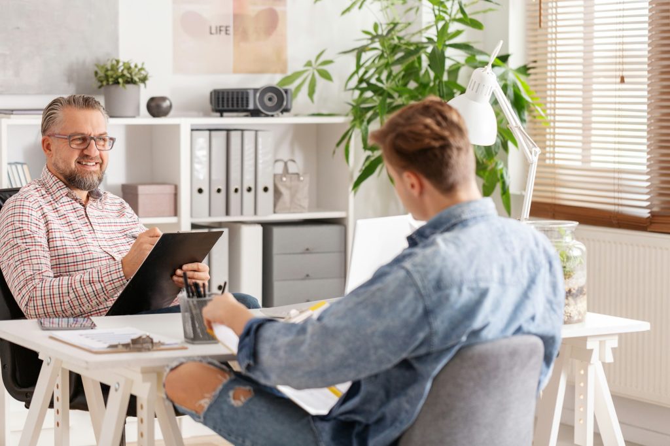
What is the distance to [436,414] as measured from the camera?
98.8 inches

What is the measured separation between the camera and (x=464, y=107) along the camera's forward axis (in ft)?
12.9

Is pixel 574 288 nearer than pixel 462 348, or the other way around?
pixel 462 348

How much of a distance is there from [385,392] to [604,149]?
140 inches

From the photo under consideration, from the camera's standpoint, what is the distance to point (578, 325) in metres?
3.70

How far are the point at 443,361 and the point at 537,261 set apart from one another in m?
0.29

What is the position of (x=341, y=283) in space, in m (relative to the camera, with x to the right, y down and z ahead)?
(0.03, 0.26, 6.36)

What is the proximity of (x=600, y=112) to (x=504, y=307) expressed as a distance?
140 inches

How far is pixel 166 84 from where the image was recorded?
6.19 metres

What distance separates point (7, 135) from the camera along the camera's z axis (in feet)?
18.6

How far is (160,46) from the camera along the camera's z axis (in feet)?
20.1

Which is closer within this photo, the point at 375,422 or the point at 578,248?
the point at 375,422

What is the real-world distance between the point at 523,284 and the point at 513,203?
4.03m

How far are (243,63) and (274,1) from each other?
31 cm

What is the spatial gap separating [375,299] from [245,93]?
367 centimetres

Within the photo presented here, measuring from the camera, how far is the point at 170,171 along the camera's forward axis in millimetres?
5935

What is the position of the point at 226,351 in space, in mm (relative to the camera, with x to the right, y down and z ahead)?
(-232, 273, 3097)

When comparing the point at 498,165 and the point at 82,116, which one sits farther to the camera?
the point at 498,165

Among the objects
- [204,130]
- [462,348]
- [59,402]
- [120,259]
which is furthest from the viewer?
[204,130]

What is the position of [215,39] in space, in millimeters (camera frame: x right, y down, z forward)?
(-515, -792, 6288)

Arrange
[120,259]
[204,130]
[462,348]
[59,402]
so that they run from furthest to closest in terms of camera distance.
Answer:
[204,130] > [120,259] > [59,402] > [462,348]

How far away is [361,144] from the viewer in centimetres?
645

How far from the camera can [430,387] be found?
2498 mm
